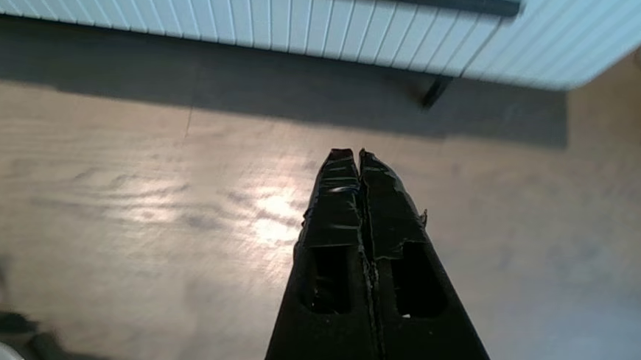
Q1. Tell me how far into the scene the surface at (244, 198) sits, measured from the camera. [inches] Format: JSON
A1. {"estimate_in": 25.0}

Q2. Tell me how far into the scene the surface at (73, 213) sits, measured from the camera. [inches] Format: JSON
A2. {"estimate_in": 24.1}

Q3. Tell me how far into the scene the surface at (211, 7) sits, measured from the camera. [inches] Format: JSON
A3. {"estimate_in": 19.7}

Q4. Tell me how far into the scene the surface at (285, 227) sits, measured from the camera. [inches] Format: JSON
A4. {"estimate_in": 24.8}

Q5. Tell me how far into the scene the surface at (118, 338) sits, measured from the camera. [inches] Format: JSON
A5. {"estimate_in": 22.8}

